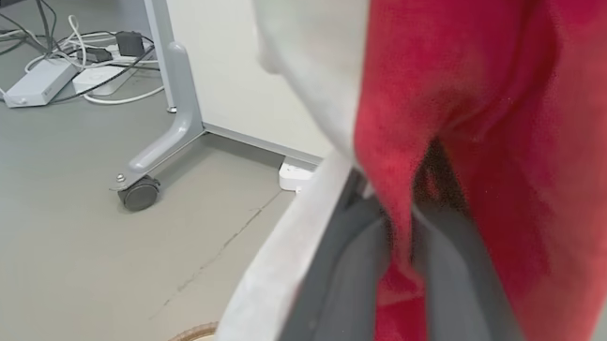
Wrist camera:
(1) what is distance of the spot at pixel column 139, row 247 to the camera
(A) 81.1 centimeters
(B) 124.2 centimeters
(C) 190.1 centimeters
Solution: (A)
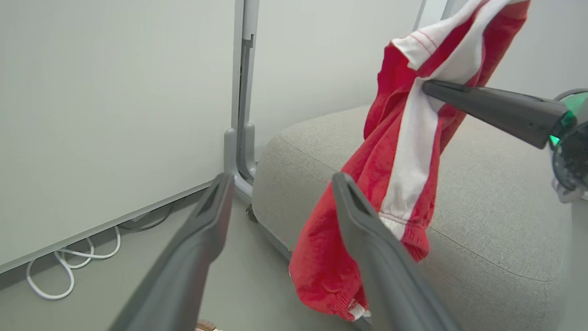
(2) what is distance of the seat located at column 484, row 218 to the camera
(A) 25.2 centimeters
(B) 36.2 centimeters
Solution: (B)
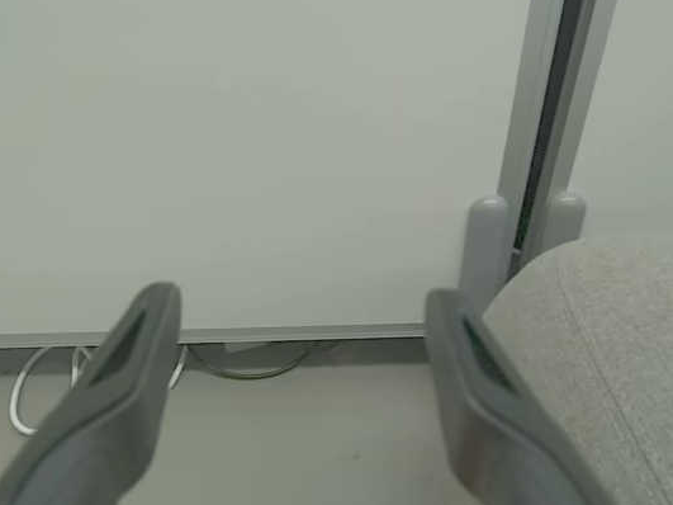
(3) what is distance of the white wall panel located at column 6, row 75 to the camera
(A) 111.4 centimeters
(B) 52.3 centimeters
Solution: (B)
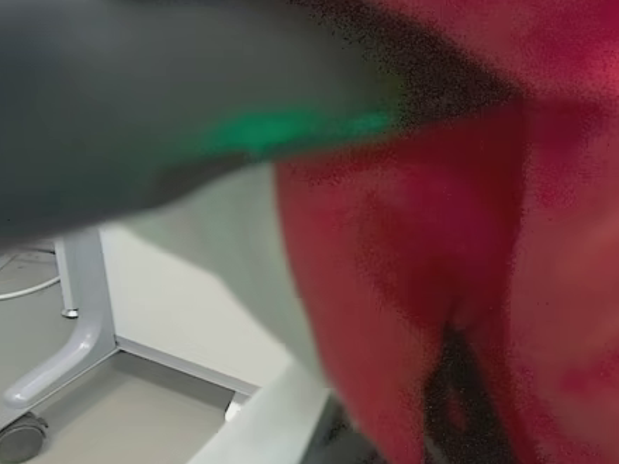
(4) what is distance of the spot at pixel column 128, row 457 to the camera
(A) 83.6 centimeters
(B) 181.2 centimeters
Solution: (A)
